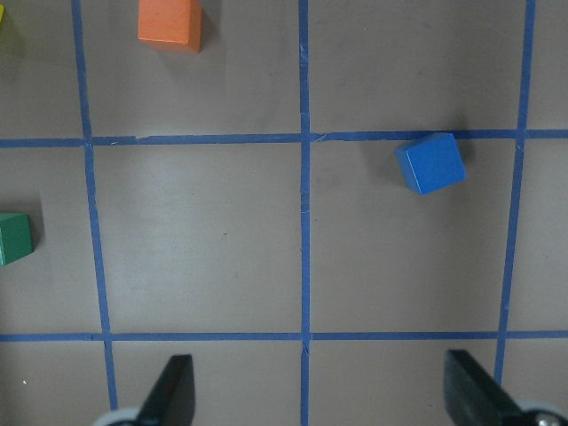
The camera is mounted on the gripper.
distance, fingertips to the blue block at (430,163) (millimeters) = 298
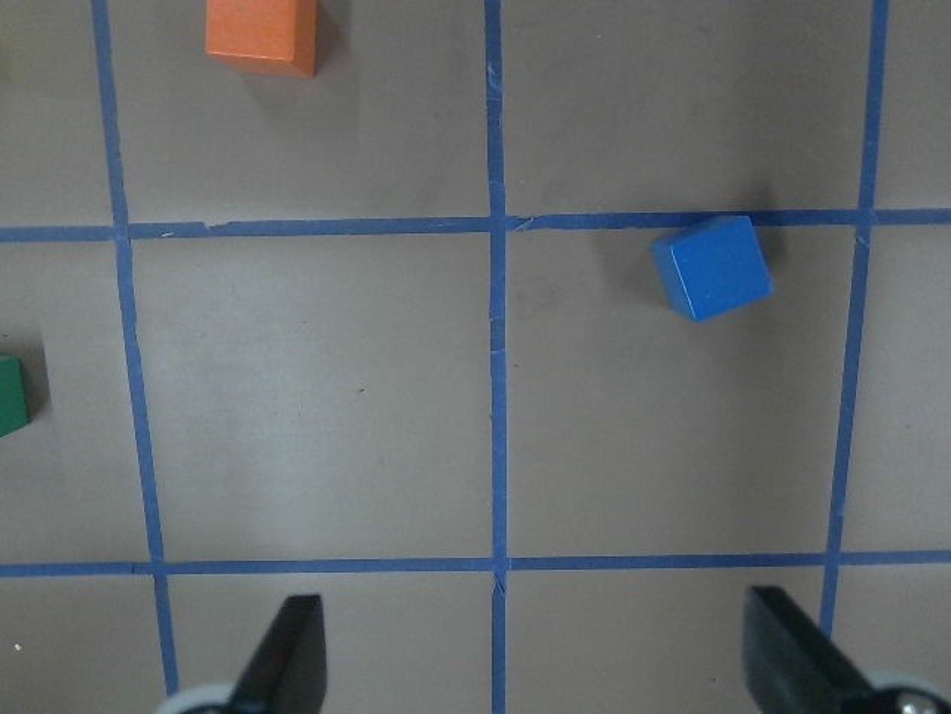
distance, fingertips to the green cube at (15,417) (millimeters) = 435
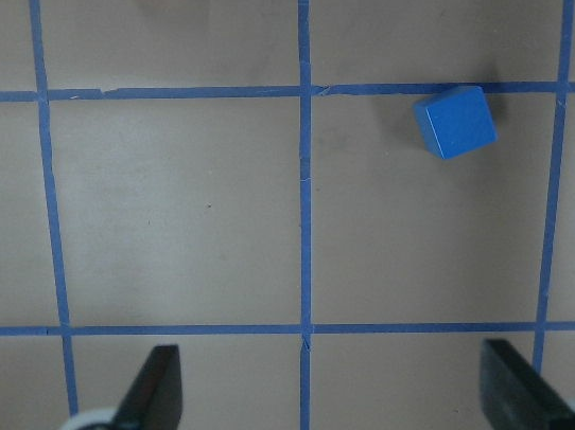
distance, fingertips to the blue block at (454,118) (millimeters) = 294
